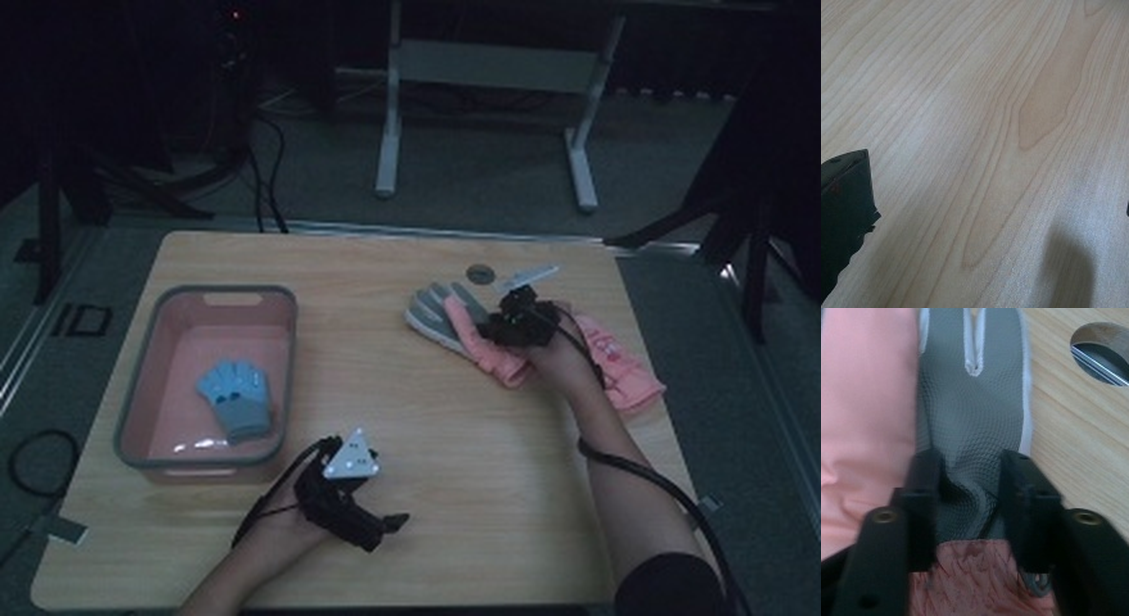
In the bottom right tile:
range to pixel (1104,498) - 13.8 cm
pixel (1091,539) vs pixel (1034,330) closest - Pixel (1091,539)
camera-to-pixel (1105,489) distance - 14.0 cm
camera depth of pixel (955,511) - 9.5 cm
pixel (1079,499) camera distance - 13.6 cm
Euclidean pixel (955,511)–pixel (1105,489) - 8.1 cm
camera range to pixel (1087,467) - 14.3 cm
